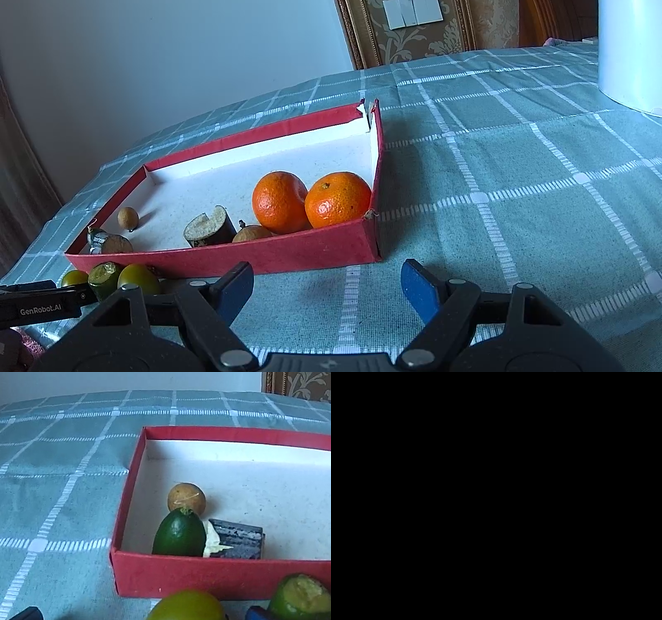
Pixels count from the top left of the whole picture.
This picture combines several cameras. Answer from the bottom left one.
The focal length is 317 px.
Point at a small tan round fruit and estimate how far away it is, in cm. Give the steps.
Pixel: (186, 497)
Endpoints: (168, 494), (206, 501)
Size in the image = √((206 - 168)² + (501 - 494)²) = 39 px
True size ≈ 2.6 cm
Depth = focal length · true size / size in the image = 317 · 2.6 / 39 = 21.1 cm
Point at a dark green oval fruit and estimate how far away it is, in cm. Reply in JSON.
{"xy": [179, 536], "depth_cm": 16.4}
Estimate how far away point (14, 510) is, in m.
0.249
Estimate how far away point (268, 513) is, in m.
0.223
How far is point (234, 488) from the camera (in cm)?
25.3
